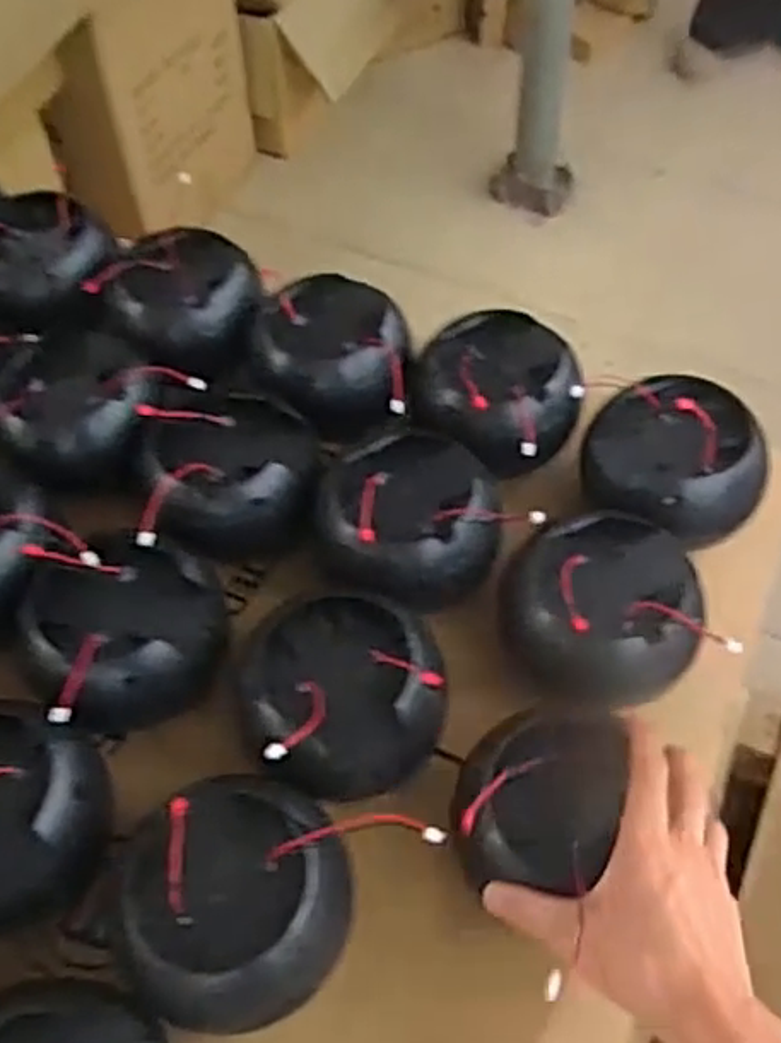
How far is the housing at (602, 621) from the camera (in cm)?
63.9
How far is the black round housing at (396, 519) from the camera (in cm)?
69.7
